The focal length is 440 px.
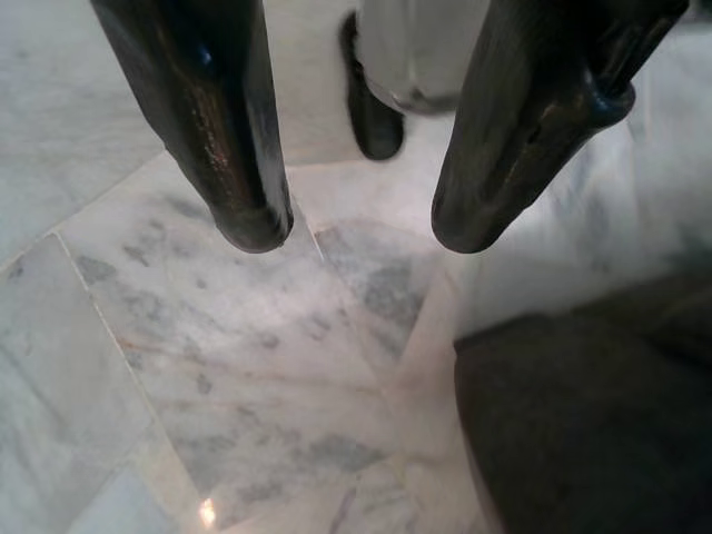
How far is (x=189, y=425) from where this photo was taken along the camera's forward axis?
2.119 ft

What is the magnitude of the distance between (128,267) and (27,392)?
0.237 metres

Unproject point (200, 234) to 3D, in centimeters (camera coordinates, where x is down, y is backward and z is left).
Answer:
(-4.4, -61.0, 22.1)

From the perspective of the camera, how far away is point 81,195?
0.592 metres

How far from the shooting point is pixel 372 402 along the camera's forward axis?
0.661 meters

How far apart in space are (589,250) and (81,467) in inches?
32.47

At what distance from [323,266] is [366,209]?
0.101 metres

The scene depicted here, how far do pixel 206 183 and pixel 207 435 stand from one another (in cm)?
67.1

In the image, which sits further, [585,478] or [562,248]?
[562,248]

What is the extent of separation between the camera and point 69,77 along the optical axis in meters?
0.570

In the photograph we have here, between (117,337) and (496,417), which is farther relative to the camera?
(117,337)

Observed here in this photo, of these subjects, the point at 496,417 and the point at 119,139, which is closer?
the point at 496,417

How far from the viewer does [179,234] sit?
0.608 metres

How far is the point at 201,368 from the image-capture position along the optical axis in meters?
0.636

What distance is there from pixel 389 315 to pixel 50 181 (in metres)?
0.502

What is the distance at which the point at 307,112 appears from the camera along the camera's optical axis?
595 millimetres

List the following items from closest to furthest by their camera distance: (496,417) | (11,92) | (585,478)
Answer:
(585,478)
(496,417)
(11,92)

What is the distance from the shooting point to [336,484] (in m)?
0.676

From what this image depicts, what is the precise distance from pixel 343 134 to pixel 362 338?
293 millimetres

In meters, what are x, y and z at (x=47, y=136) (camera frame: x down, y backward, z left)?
(-0.173, -0.578, 0.416)

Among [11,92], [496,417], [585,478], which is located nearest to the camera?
[585,478]

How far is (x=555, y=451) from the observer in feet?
1.070

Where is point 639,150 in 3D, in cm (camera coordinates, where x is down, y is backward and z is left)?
(-17.0, -64.1, -41.2)
